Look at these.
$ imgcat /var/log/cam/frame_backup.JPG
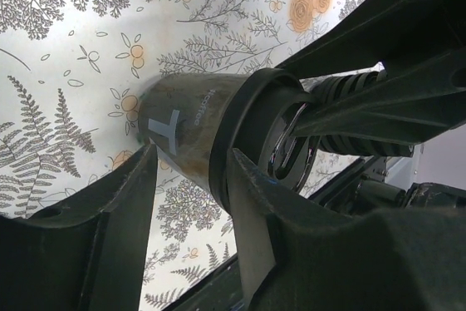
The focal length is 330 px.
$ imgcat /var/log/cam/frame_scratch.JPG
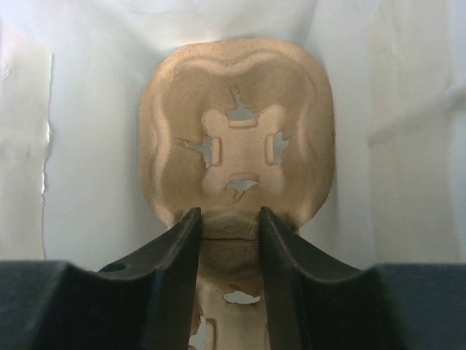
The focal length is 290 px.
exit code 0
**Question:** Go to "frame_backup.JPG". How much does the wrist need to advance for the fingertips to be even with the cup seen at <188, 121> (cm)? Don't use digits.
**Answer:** three centimetres

